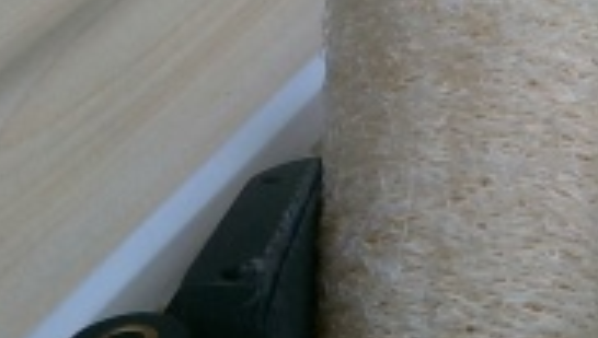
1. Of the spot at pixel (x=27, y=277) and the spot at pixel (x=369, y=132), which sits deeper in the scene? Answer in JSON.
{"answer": "spot at pixel (x=27, y=277)"}
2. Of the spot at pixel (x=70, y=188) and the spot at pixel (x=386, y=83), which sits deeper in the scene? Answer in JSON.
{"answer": "spot at pixel (x=70, y=188)"}
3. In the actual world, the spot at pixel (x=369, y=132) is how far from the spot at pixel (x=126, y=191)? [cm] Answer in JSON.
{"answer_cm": 8.5}
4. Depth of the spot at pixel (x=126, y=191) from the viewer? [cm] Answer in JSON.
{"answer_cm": 15.8}
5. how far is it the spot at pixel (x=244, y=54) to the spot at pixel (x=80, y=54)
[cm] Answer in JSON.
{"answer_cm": 3.8}
